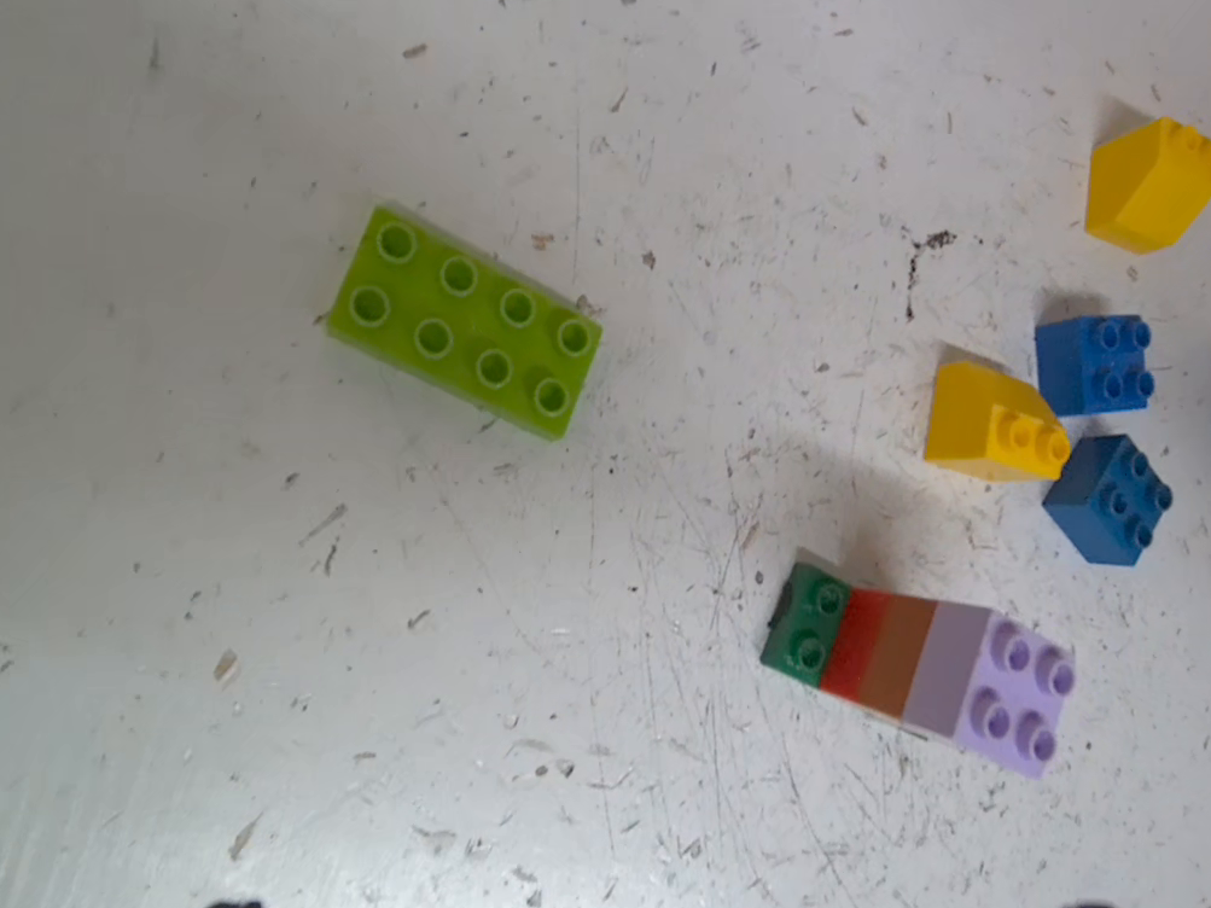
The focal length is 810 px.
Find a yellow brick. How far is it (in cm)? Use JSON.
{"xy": [1000, 438], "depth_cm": 24.8}
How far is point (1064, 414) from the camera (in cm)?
28.6
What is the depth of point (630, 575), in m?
0.230
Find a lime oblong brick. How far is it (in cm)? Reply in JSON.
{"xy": [437, 307], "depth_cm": 20.1}
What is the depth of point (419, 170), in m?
0.210
